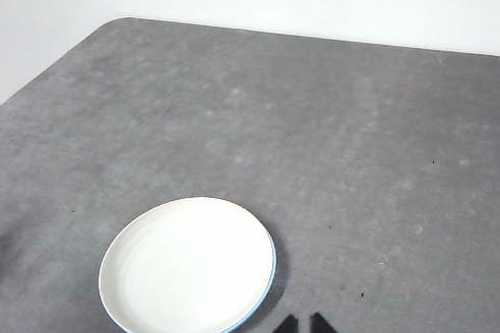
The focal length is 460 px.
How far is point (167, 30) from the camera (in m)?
0.972
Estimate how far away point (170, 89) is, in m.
0.830
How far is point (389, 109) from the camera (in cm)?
73.0
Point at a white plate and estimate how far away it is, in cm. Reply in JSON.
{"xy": [188, 269], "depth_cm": 55.7}
